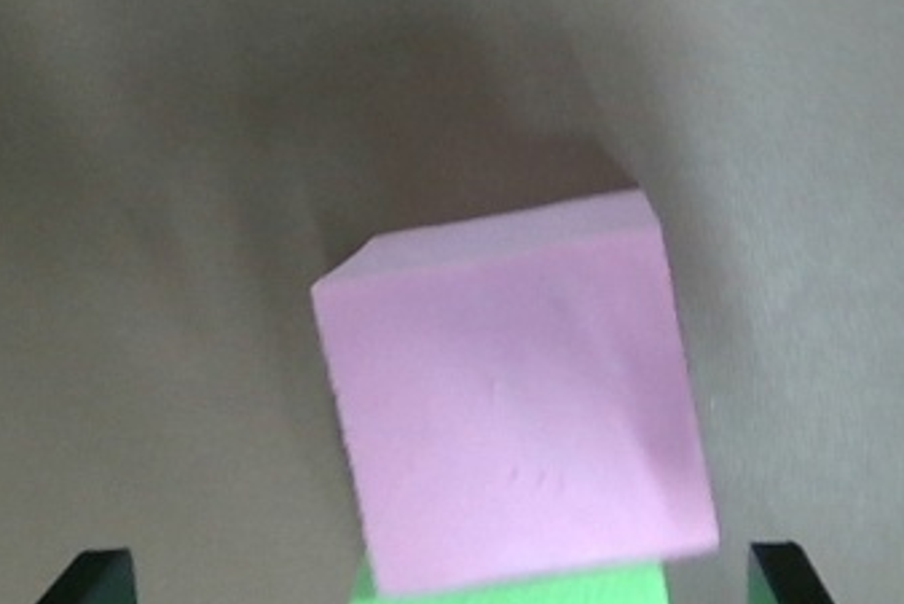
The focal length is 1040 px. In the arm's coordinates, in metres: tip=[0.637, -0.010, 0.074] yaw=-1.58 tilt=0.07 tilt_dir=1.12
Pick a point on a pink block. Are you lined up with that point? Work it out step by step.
Pink block: pixel (502, 353)
Going straight down, the gripper lands at: (456, 522)
Gap right in the image ~ 0.008 m
Gap up in the image ~ 0.029 m
Image right, in the arm's axes = (cos(yaw), sin(yaw)) = (cos(-1.58), sin(-1.58)) = (-0.009, -1.000)
Image up, in the arm's axes = (-sin(yaw), cos(yaw)) = (1.000, -0.009)
Move = gap right * image right + gap up * image up = 0.008 * (-0.009, -1.000) + 0.029 * (1.000, -0.009) = (0.029, -0.008) m
New position = tip + move = (0.637, -0.010) + (0.029, -0.008) = (0.666, -0.018) m
Distance to move = sqrt(0.029**2 + (-0.008)**2) = 0.030 m
Lined up (within 0.02 m)? 0.030 >= 0.02, so no
